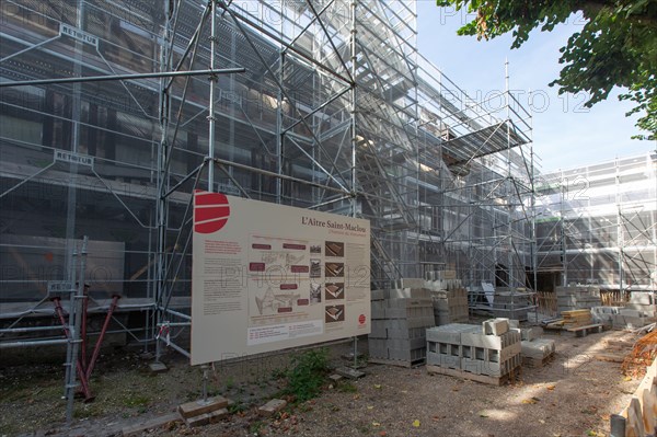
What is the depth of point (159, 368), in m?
6.418
